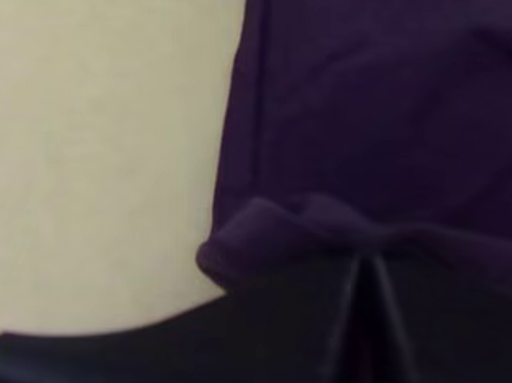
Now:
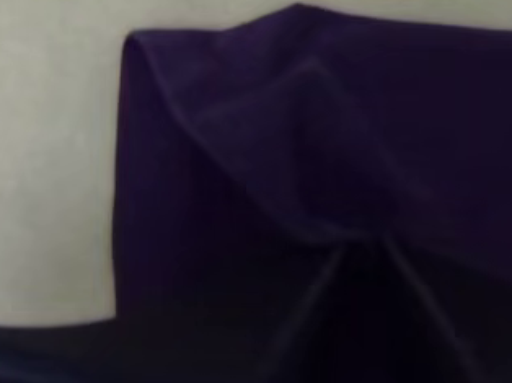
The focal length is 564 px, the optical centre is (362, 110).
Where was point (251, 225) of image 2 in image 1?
[300, 16]
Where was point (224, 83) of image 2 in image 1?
out of view
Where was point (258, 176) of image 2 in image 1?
out of view
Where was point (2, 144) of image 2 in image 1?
out of view
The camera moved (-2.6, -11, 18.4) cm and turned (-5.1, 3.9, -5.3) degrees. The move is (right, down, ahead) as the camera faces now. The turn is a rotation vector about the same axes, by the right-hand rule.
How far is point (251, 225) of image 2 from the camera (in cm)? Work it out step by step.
Match in image 1: (300, 16)
Lens distortion: small
With the camera's turn undone = (300, 16) rotated by (5.1, -3.9, 5.3) degrees = (271, -45)
Shift in y = -45 − 225 = -270 px
Pixels from centre = -45 − 110 = -155 px
Depth = (focal length × move down − pixels from centre × move ahead) / shift = (564 × (-11) − (-155) × 18.4) / (-270) = (-6204 − (-2852)) / (-270) = -3352 / (-270) = 12.4 cm
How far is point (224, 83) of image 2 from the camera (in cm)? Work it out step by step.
Match in image 1: out of view, so can't triangulate
Depth by eye ≈ 12.5 cm
